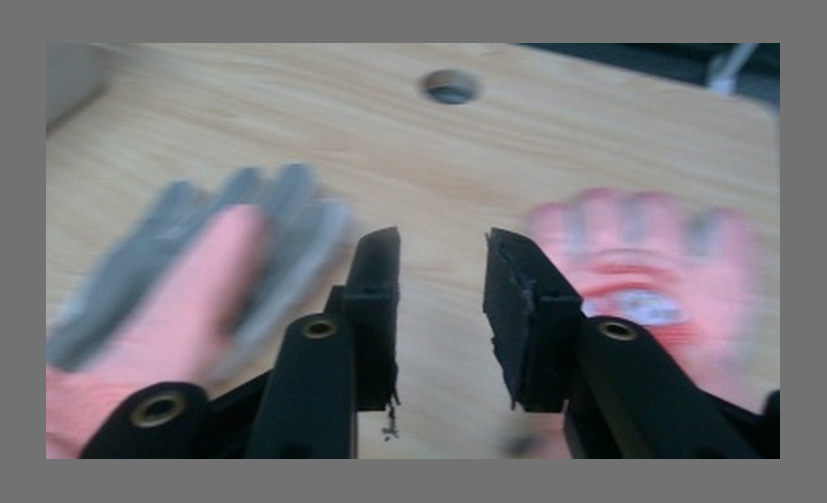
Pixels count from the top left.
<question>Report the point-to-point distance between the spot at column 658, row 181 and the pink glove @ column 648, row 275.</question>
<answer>About 5.0 inches.</answer>
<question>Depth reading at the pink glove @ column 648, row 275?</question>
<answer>About 7.6 inches.</answer>
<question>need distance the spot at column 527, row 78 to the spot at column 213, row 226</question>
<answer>About 11.2 inches.</answer>
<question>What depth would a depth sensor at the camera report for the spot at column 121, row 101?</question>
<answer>About 12.8 inches.</answer>
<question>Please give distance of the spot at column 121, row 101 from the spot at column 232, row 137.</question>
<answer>About 4.3 inches.</answer>
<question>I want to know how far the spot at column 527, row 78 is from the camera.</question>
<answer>About 13.9 inches.</answer>
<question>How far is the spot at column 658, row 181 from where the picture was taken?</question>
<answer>About 11.4 inches.</answer>
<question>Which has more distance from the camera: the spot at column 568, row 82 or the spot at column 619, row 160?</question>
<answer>The spot at column 568, row 82.</answer>
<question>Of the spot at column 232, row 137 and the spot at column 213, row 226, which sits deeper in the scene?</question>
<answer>The spot at column 232, row 137.</answer>
